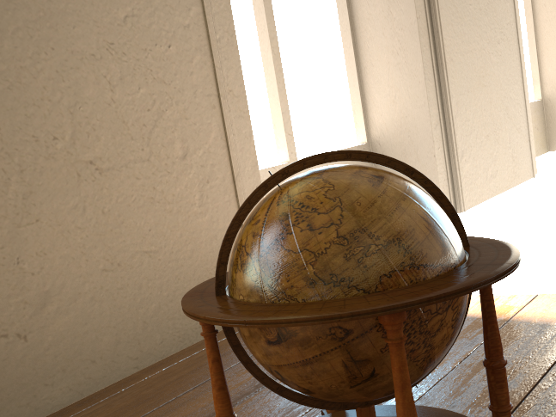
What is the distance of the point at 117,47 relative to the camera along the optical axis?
5599mm

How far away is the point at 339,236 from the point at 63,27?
11.1 ft

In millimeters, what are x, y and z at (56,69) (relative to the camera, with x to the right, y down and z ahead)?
(-1495, -938, 5122)

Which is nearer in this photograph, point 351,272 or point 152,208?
point 351,272

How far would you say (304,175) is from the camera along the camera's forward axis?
285 cm

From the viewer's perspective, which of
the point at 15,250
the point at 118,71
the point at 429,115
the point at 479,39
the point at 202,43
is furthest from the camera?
the point at 479,39

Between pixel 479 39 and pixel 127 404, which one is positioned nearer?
pixel 127 404

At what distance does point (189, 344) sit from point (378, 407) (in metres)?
2.75

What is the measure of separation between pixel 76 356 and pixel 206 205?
1776mm

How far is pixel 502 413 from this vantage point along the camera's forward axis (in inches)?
121

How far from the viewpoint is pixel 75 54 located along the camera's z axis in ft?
17.3

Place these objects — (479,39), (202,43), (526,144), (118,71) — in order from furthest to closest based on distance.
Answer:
(526,144) → (479,39) → (202,43) → (118,71)

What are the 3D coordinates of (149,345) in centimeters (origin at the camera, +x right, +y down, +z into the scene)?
(-96, 102, 561)

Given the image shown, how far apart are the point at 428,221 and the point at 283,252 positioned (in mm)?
516

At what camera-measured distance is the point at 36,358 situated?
188 inches

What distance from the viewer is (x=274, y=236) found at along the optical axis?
105 inches

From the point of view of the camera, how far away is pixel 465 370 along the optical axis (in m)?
4.46

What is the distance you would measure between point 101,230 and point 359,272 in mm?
3187

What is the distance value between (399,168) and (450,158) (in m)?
7.79

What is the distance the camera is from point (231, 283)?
2.83 metres

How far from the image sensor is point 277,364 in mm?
2709

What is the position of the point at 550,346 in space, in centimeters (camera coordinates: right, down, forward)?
(163, 83, 464)

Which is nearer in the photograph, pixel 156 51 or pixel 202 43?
pixel 156 51
